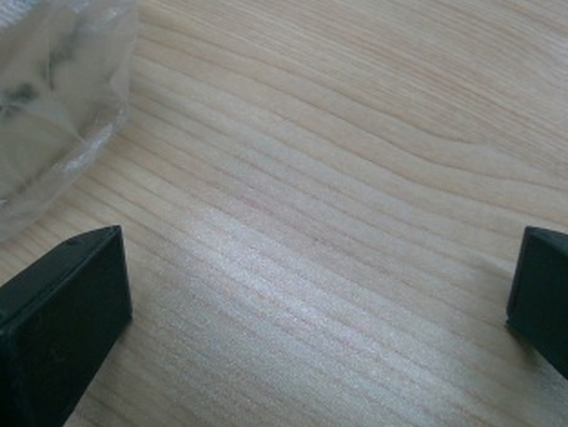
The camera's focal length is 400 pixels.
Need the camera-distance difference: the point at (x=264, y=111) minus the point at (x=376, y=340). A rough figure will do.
1 inch
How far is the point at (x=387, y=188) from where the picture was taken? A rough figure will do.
5 inches
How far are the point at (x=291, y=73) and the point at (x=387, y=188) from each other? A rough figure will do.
2 inches
